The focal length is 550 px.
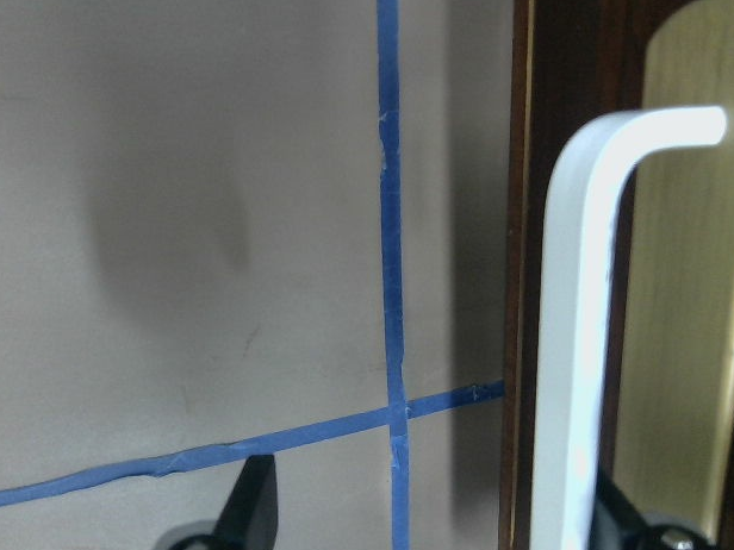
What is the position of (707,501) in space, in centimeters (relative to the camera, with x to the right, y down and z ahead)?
(8.9, 5.9, 14.3)

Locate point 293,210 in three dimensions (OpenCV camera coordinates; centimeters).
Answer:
(-3.2, -2.8, 24.2)

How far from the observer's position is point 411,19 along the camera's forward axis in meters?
0.24

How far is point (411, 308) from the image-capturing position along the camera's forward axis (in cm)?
27.3

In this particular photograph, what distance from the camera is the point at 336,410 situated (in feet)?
0.89

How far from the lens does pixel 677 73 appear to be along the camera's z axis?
14.2cm

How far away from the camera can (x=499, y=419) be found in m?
0.31

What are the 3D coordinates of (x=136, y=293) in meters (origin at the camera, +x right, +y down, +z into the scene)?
(-0.094, 0.008, 0.227)

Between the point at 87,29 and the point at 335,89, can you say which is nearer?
the point at 87,29

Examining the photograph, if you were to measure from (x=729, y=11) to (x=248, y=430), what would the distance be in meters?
0.23

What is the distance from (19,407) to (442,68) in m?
0.23

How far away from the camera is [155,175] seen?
0.720 feet

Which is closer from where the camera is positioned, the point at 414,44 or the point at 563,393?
the point at 563,393

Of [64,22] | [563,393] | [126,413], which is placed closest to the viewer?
[563,393]

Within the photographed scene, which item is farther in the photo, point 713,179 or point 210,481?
point 210,481

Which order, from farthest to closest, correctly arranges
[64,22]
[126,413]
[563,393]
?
[126,413] → [64,22] → [563,393]

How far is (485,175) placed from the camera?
0.27 metres

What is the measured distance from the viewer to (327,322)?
0.850 ft

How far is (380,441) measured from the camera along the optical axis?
284mm

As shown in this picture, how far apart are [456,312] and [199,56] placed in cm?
16.7

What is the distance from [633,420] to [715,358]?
34 mm
